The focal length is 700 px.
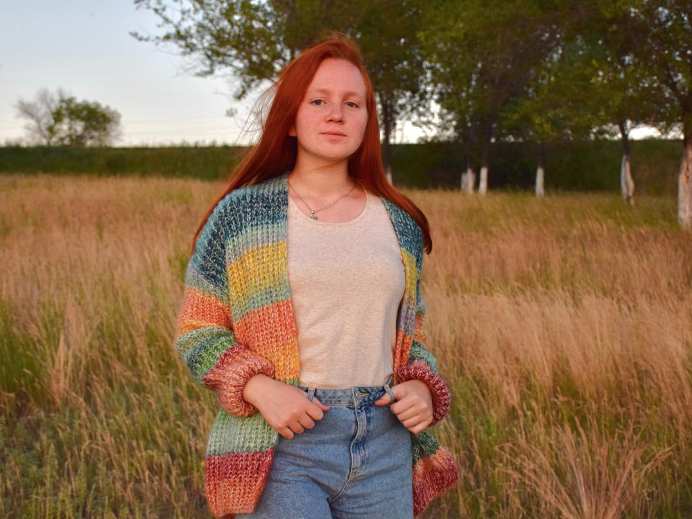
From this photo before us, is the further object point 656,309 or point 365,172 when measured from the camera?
point 656,309

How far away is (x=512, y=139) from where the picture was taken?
2972cm

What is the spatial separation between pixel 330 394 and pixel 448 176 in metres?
33.3

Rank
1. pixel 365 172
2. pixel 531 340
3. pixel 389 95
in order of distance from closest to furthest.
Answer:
pixel 365 172
pixel 531 340
pixel 389 95

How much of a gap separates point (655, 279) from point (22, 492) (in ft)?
16.1

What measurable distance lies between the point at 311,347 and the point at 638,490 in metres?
1.94

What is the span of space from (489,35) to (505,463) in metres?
13.1

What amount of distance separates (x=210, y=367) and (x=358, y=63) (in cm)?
80

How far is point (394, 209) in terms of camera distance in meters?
1.74

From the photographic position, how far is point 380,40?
21268 millimetres

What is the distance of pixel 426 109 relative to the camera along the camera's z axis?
2885 centimetres

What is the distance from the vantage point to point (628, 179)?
19982 millimetres

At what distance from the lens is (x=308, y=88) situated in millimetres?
1641

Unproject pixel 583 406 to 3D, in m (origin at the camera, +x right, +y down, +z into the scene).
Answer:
(1.20, 0.74, 3.59)

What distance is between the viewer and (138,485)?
2973mm

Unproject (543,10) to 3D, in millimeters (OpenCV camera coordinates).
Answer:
(3238, -4088, 11597)

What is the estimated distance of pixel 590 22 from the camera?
1124 cm

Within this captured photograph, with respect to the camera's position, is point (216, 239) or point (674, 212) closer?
point (216, 239)

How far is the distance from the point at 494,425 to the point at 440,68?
2115 centimetres

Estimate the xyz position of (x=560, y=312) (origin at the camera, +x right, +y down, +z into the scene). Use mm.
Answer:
(1359, 336, 4474)

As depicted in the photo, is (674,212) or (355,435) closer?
(355,435)

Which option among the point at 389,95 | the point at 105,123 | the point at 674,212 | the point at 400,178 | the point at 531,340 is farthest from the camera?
the point at 105,123

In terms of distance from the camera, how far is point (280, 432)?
4.69ft
